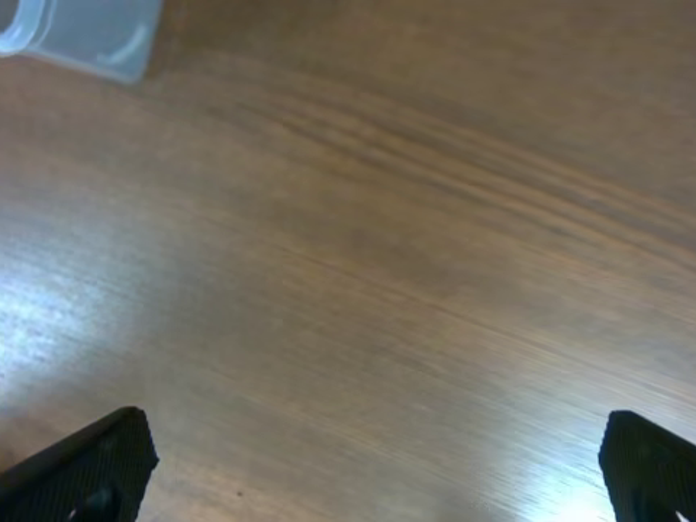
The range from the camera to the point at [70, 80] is 32 centimetres.
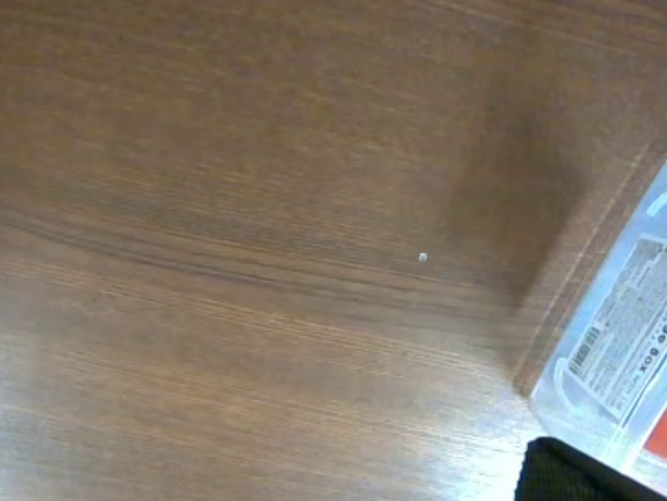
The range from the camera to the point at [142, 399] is 34 centimetres.
